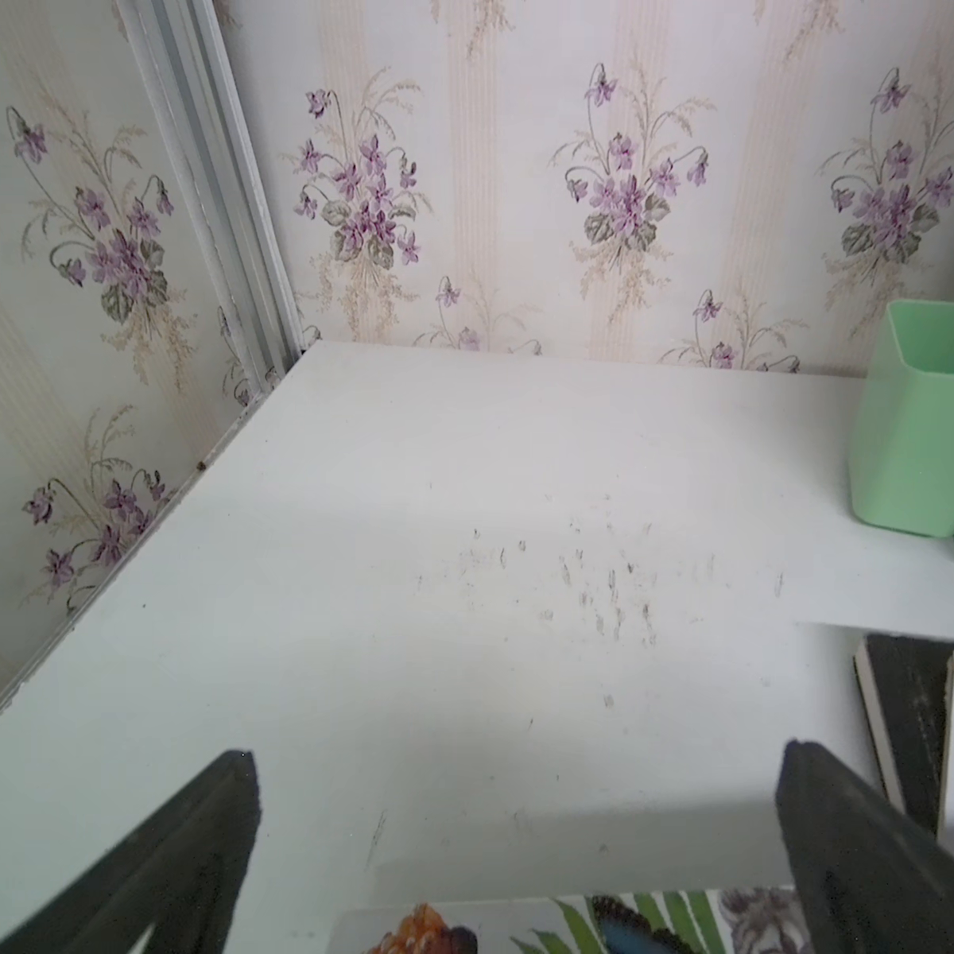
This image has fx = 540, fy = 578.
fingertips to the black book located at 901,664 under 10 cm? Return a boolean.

False

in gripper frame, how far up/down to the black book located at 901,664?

Down 9.0 cm

